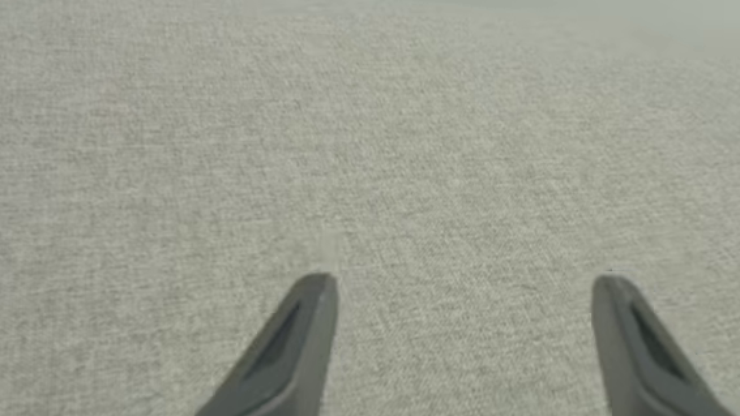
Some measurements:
The z-distance from the camera to the point at [679, 34] is 0.361 m.
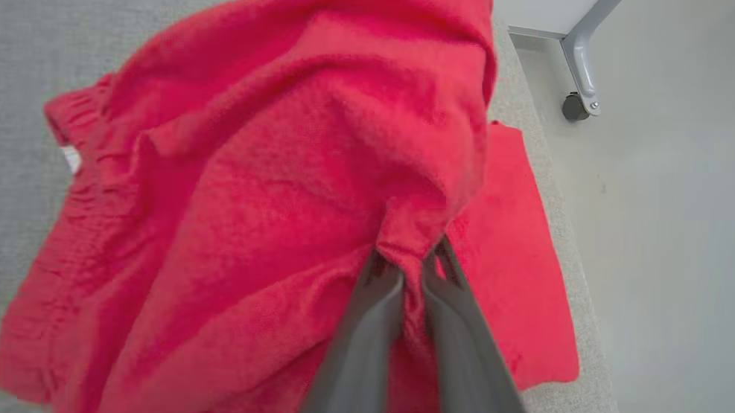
The z-distance from the camera to the point at [552, 396] is 0.215 m.
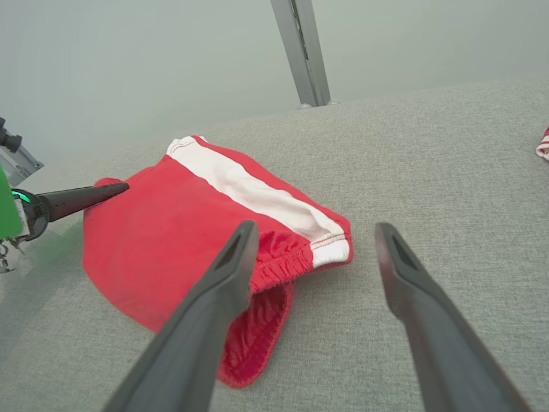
The z-distance from the camera to the point at [448, 179] is 0.235 m.
